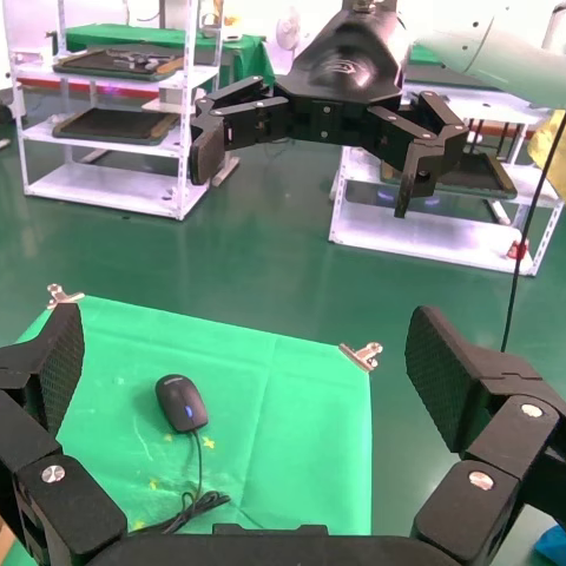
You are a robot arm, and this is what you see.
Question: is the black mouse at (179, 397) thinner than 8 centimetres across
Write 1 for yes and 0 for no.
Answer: 1

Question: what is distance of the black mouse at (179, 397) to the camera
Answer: 74 centimetres

